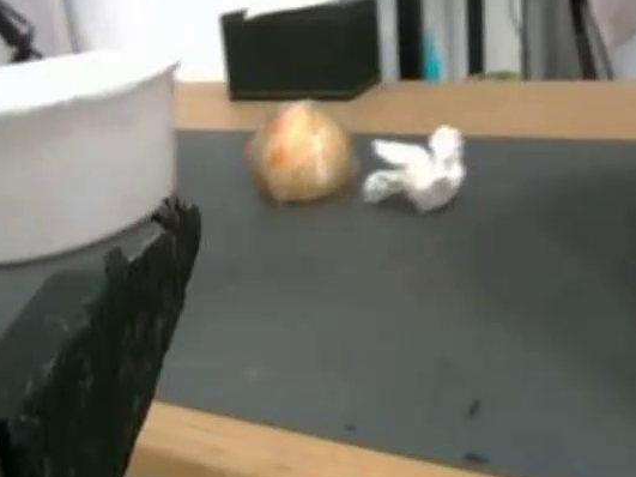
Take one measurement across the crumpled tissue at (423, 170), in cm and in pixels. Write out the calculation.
True span ~ 8.0 cm
Endpoints: (367, 176), (465, 166)
Span in pixels = sqrt((465 - 367)**2 + (176 - 166)**2) = 99 px
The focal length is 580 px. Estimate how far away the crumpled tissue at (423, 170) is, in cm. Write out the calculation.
Depth = focal length * true span / span in pixels = 580 * 8.0 / 99 = 46.9 cm
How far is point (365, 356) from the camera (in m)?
0.320
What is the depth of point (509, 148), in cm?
57.1
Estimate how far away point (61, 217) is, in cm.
43.6
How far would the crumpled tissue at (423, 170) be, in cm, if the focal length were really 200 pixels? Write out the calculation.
Depth = focal length * true span / span in pixels = 200 * 8.0 / 99 = 16.2 cm
